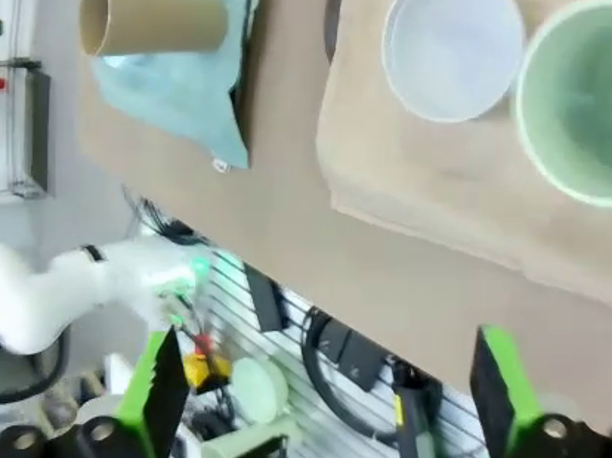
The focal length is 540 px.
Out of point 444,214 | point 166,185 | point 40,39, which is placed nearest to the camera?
point 444,214

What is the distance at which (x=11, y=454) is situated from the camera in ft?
0.280

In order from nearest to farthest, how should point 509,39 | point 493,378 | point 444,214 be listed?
point 493,378 < point 509,39 < point 444,214

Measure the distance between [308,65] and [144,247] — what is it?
568 millimetres

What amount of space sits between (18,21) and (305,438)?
150.43 inches

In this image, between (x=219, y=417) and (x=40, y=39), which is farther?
(x=40, y=39)

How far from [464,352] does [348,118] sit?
233mm

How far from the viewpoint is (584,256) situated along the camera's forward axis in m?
0.342

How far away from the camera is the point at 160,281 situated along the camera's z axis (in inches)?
37.63

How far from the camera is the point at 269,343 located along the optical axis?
0.882m

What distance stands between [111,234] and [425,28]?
2862mm

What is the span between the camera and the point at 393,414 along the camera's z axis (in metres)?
0.719

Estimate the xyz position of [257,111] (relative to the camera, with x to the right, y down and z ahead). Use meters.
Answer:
(-0.054, -0.132, 0.592)

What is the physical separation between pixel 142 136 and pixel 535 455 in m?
0.783

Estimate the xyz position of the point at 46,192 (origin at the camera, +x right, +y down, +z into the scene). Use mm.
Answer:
(-1982, -257, 3769)

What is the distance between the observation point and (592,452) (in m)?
0.088

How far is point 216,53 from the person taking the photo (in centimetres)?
62.2

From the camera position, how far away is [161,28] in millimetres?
538

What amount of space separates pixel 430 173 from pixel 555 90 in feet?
0.639

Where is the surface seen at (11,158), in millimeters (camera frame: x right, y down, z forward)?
(-2371, -536, 3840)

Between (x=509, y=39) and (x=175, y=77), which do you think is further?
(x=175, y=77)

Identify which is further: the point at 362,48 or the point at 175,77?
the point at 175,77

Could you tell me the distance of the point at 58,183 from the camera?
352.3cm
